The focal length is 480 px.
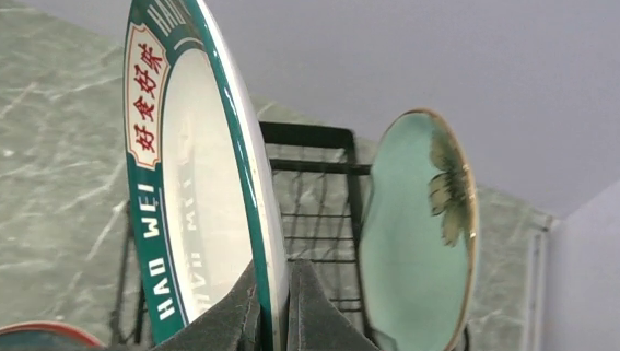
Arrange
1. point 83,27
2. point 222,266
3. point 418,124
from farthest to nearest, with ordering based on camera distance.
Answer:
point 83,27
point 418,124
point 222,266

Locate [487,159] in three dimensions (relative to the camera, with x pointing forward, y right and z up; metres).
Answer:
(0.769, 0.283, 0.025)

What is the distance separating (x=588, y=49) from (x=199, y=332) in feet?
2.095

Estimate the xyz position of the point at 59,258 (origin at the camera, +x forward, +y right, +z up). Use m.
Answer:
(0.594, -0.322, -0.107)

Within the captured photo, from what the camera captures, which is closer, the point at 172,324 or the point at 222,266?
the point at 222,266

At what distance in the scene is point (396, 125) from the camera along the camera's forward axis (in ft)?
1.296

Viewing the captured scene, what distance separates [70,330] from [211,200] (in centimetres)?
41.1

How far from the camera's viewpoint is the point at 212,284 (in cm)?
22.9

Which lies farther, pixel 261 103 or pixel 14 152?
pixel 261 103

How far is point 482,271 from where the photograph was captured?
0.722m

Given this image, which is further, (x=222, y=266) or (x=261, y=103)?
(x=261, y=103)

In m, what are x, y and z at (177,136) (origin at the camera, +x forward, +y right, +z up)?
(0.232, -0.065, 0.019)

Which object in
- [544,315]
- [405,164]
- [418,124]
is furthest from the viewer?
[544,315]

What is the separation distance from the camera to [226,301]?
0.335 feet

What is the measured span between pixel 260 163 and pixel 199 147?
0.117 meters

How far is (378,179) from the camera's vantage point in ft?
1.426

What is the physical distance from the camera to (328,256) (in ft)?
2.211

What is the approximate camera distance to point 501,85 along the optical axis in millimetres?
659

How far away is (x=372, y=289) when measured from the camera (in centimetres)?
42.6

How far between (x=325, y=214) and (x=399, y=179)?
30.7cm

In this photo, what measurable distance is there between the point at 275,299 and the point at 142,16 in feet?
0.484

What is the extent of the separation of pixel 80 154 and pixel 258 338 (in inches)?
26.98

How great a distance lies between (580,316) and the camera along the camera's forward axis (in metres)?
0.661
